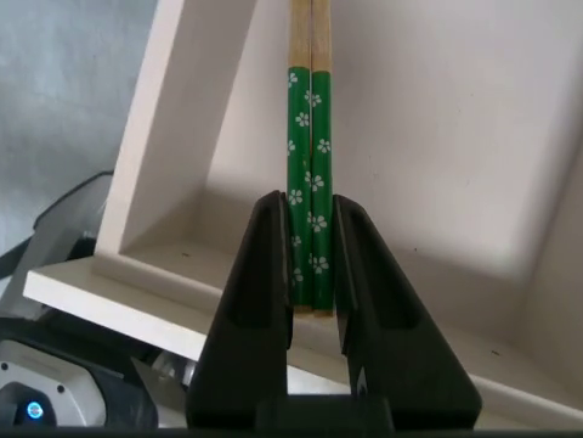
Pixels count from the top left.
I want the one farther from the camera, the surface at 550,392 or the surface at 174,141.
surface at 174,141
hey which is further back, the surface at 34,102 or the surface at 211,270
surface at 34,102
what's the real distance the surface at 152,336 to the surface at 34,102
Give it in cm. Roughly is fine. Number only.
82
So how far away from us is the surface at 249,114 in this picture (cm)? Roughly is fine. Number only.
40
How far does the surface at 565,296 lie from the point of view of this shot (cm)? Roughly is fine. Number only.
31
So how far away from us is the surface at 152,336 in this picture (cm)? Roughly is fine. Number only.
23
